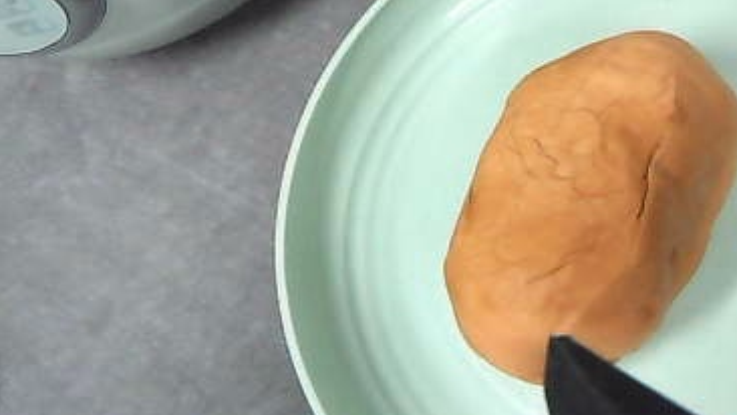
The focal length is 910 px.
How wide does the potato measure? (in centimetres)
approximately 5.7 centimeters
